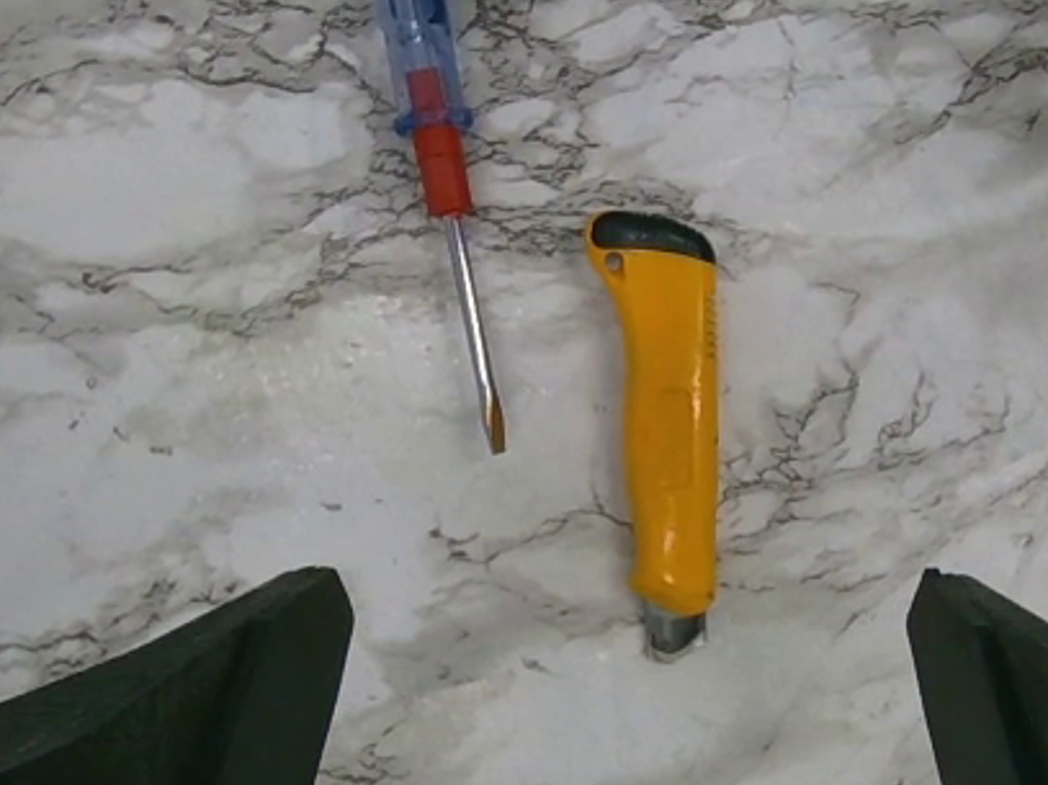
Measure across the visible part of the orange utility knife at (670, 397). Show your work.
Real span ≈ 13.7 cm
Opposite edges: (645, 214), (703, 632)
Apparent span = √((703 - 645)² + (632 - 214)²) = 422 px
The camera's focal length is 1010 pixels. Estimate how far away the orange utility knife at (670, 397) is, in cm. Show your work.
Depth = focal length × real span / apparent span = 1010 × 13.7 / 422 = 32.8 cm
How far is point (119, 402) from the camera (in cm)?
30.8
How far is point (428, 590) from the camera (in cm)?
32.7
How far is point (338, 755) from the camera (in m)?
0.330
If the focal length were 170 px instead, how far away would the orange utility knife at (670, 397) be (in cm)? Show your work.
Depth = focal length × real span / apparent span = 170 × 13.7 / 422 = 5.5 cm
